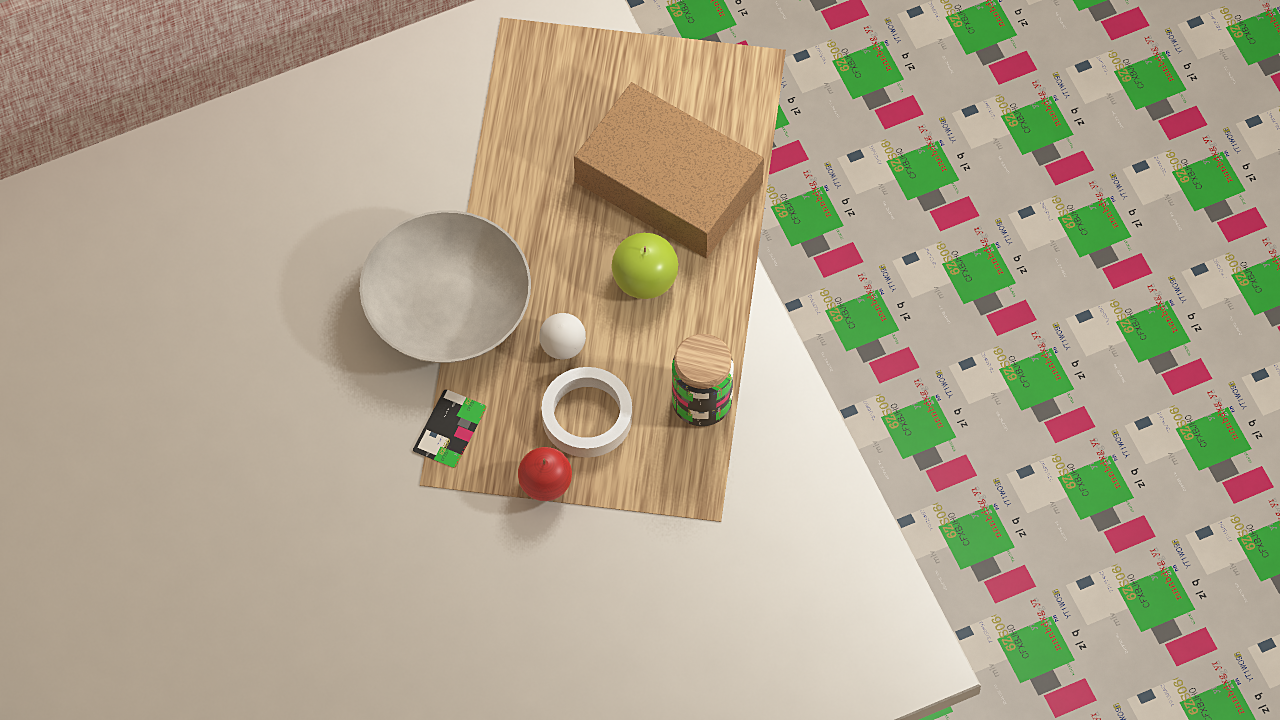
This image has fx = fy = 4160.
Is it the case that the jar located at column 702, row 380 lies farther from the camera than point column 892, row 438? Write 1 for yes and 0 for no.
0

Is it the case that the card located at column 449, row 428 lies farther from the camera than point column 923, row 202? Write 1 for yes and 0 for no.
0

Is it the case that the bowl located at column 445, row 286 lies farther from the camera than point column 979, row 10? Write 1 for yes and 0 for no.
0

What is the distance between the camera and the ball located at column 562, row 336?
4.71 metres

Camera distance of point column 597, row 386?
4.74 metres

